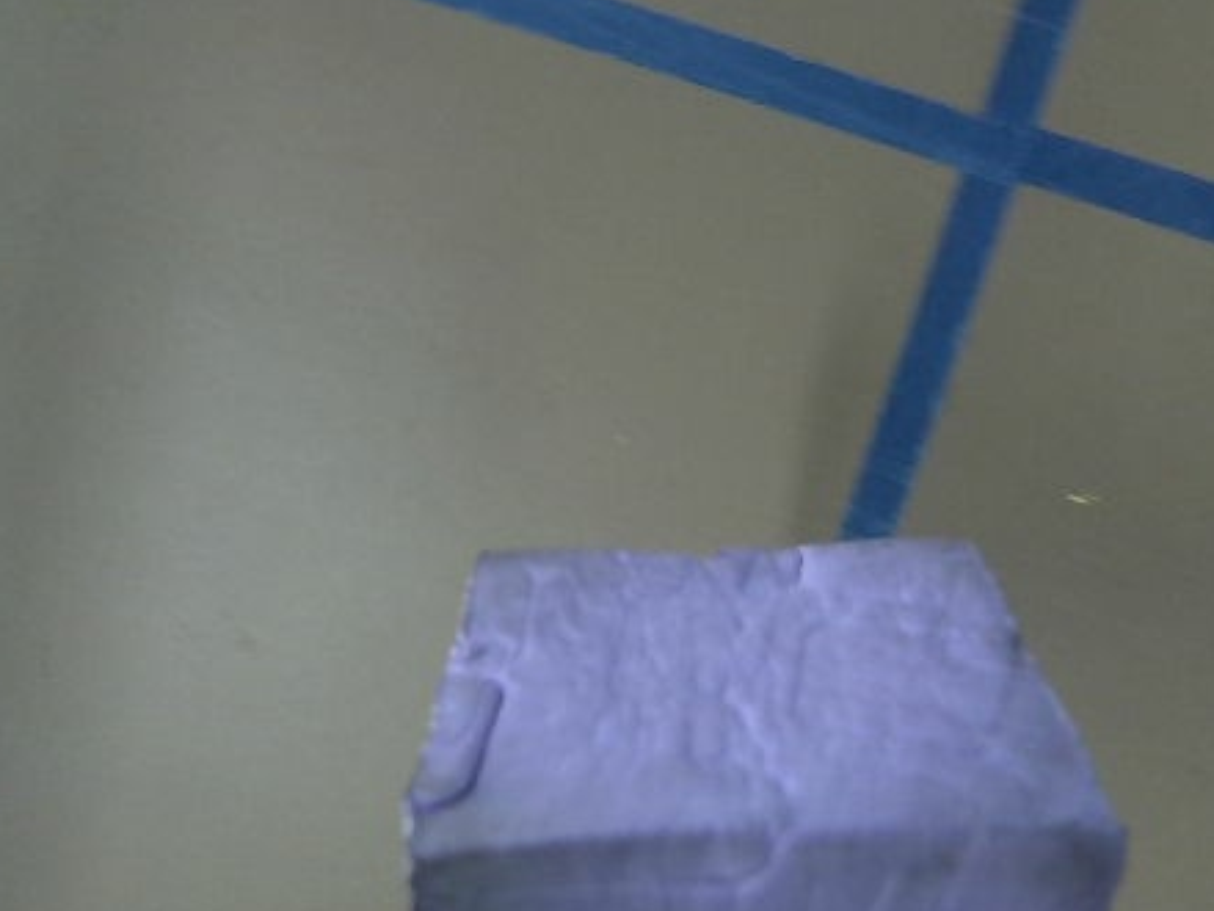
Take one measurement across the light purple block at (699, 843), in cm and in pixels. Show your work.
True span ~ 6.7 cm
Edges: (409, 843), (1124, 843)
Apparent span = 1124 - 409 = 715 px
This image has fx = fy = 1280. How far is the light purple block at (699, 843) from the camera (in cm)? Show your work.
Depth = focal length * true span / apparent span = 1280 * 6.7 / 715 = 12.0 cm
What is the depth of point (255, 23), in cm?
23.6
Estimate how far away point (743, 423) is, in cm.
23.9
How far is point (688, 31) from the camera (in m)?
0.228
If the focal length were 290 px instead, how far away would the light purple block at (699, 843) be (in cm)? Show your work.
Depth = focal length * true span / apparent span = 290 * 6.7 / 715 = 2.7 cm
